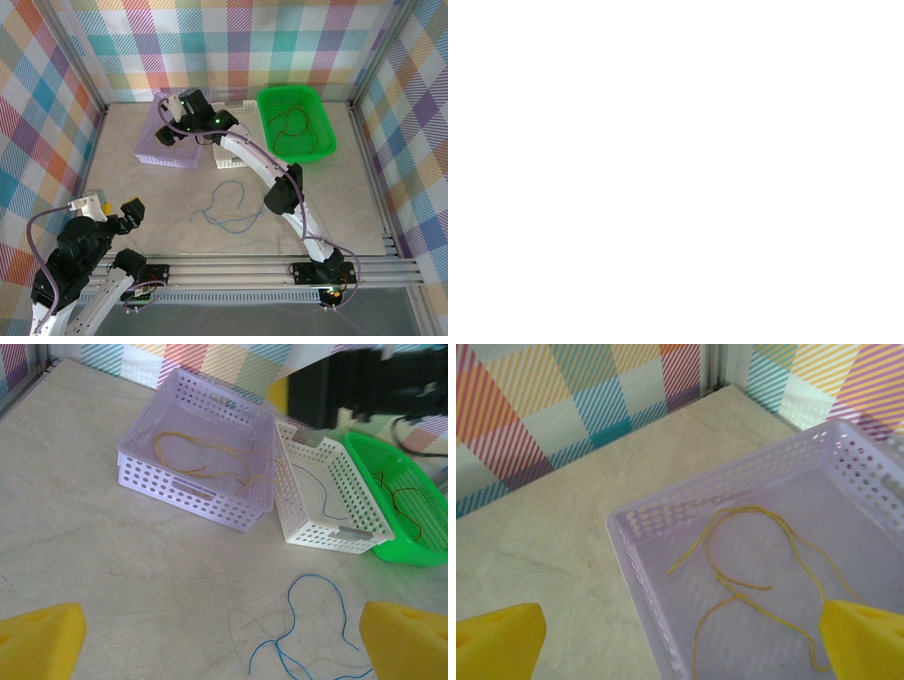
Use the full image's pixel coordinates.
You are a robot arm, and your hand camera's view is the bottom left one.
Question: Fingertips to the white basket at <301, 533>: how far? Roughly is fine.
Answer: 42 centimeters

